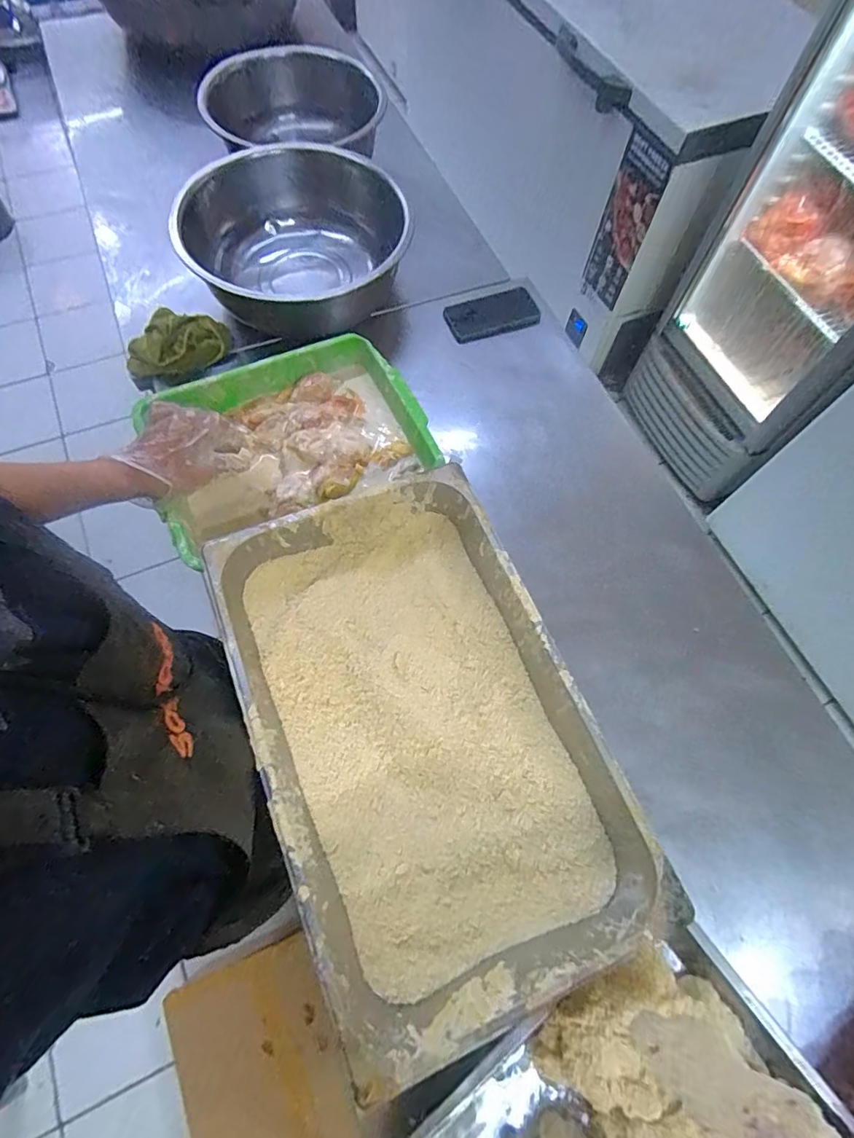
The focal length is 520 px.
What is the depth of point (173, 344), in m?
0.822
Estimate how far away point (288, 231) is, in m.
0.860
